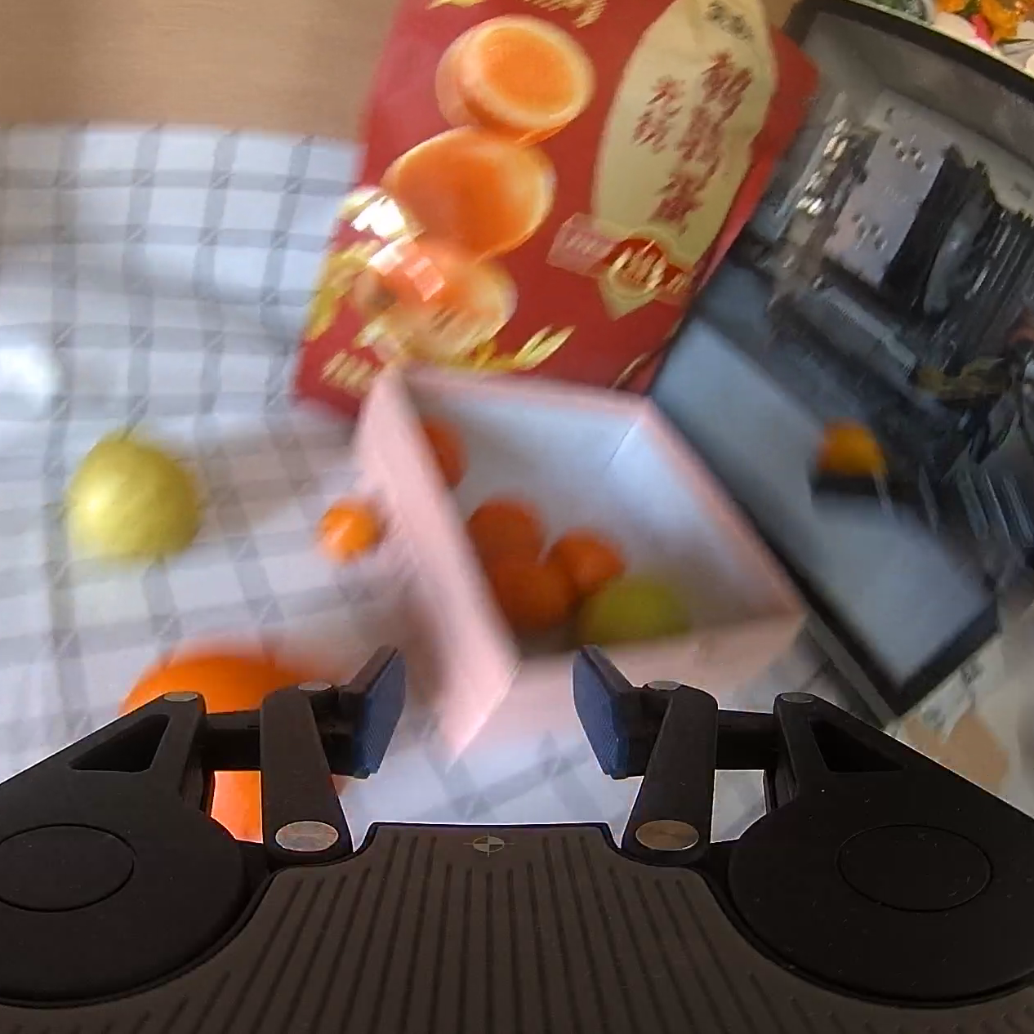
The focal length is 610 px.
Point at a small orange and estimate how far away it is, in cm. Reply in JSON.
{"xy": [348, 530], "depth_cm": 29.5}
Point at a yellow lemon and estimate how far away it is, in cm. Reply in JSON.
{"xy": [131, 497], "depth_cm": 21.9}
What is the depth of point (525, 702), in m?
0.222
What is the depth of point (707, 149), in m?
0.305
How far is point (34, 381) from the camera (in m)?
0.245
